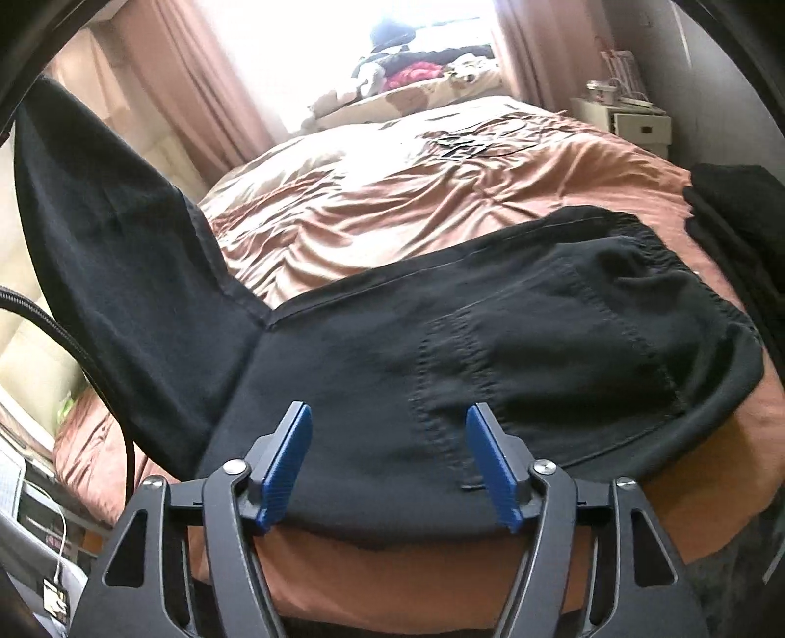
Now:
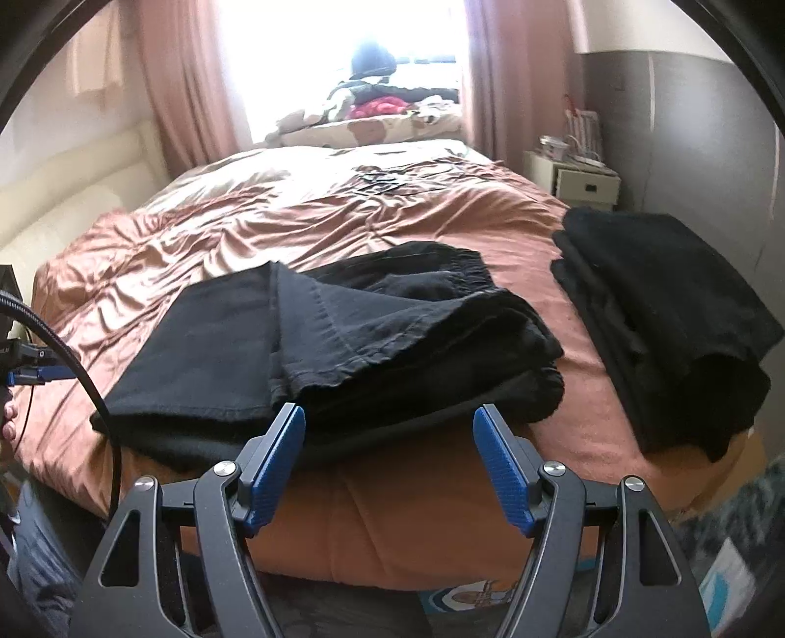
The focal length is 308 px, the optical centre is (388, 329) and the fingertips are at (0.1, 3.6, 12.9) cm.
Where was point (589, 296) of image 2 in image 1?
[731, 257]
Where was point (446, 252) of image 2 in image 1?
[610, 215]
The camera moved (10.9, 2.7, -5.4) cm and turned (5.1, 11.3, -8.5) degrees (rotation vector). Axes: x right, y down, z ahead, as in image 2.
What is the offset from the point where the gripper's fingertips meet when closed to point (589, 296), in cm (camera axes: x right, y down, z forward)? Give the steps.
In image 1: (731, 257)
Lens distortion: too large to triangulate
Depth by eye ≈ 26.0 cm
Right of the camera ≈ 20.1 cm
Down from the camera ≈ -3.3 cm
Offset = (right, down, depth) - fingertips = (20.1, -3.3, 26.0) - (0.1, 3.6, 12.9) = (20.0, -6.9, 13.1) cm
Is that point where the fingertips would close? no
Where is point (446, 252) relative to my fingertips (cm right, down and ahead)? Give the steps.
In image 1: (610, 215)
Lens distortion: too large to triangulate
Depth by eye ≈ 32.9 cm
Right of the camera ≈ 6.4 cm
Down from the camera ≈ -8.5 cm
Offset = (right, down, depth) - fingertips = (6.4, -8.5, 32.9) - (0.1, 3.6, 12.9) = (6.3, -12.1, 20.0) cm
Is that point where the fingertips would close? no
